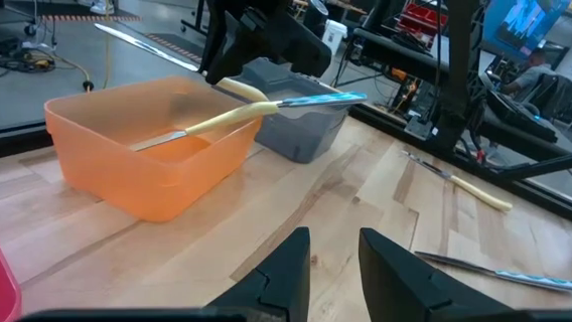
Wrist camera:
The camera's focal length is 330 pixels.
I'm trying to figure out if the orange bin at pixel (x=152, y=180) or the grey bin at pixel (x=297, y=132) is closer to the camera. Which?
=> The orange bin, it seems.
